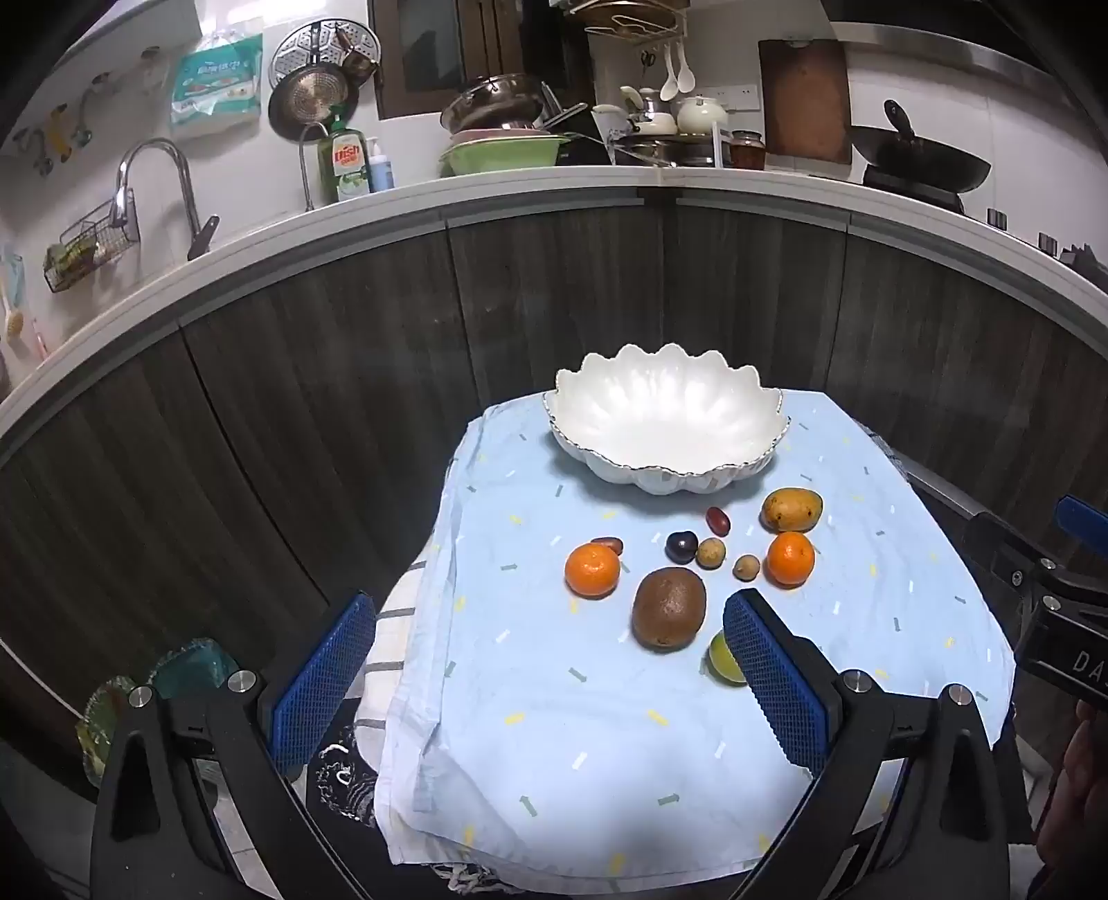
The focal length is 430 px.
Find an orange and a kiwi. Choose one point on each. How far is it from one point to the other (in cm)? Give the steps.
Orange: pixel (594, 563), depth ≈ 33.6 cm
Kiwi: pixel (671, 598), depth ≈ 28.4 cm
Offset in the image plane ≈ 5.3 cm
Depth offset = 33.6 - 28.4 = 5.2 cm
Total distance = √(offset in the image plane² + depth offset²) = √(5.3² + 5.2²) = 7.4 cm
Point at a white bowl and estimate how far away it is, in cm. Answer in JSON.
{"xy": [667, 420], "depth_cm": 54.3}
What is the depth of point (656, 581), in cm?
30.1
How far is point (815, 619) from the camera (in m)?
0.29
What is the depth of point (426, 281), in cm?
54.8
